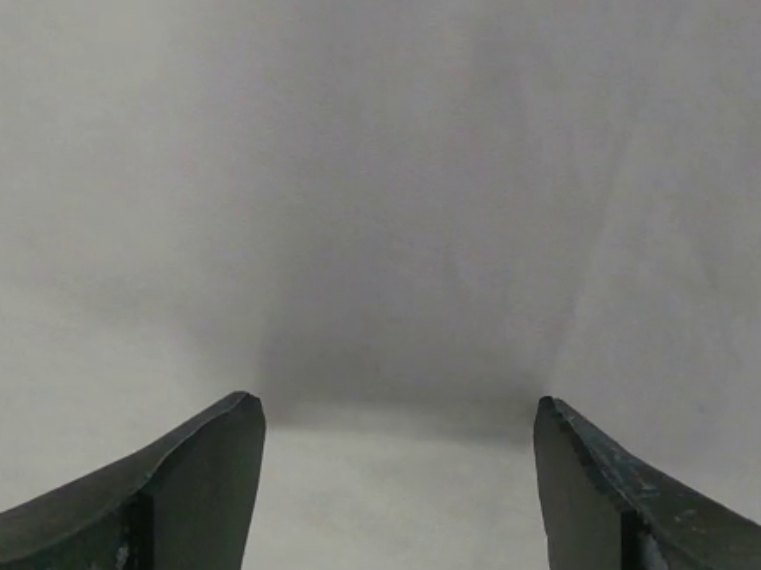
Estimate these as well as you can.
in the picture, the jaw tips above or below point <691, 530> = above
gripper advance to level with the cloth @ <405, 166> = 33 millimetres
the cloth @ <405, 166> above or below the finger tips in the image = above
